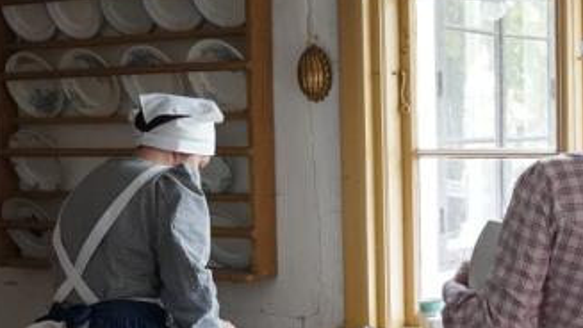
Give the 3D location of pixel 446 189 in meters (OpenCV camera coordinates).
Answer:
(0.42, 0.07, 3.58)

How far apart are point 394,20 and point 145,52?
2.65ft

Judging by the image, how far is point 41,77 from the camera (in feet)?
13.7

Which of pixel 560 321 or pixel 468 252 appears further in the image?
pixel 468 252

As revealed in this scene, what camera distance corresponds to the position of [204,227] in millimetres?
3170

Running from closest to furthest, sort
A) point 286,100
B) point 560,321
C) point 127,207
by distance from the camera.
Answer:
point 560,321
point 127,207
point 286,100

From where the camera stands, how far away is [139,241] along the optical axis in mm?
3160

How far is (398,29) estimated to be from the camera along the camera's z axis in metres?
3.60

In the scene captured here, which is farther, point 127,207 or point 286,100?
point 286,100

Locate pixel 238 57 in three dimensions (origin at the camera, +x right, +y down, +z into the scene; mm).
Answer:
(-150, -299, 3745)

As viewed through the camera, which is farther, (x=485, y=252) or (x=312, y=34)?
(x=312, y=34)

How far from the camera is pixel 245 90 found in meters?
3.77

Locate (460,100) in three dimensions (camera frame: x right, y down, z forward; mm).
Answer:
(457, -172, 3542)

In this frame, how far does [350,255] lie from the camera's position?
3.61m

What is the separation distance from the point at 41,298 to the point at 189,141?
133cm

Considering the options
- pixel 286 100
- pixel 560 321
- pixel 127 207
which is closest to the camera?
pixel 560 321

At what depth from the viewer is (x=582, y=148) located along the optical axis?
327 centimetres

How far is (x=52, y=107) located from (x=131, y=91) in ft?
1.27

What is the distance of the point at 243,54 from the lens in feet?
12.2

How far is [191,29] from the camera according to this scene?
384 cm

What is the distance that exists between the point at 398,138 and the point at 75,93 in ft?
3.69

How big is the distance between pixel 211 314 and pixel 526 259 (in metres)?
1.08

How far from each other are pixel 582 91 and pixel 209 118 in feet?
3.08
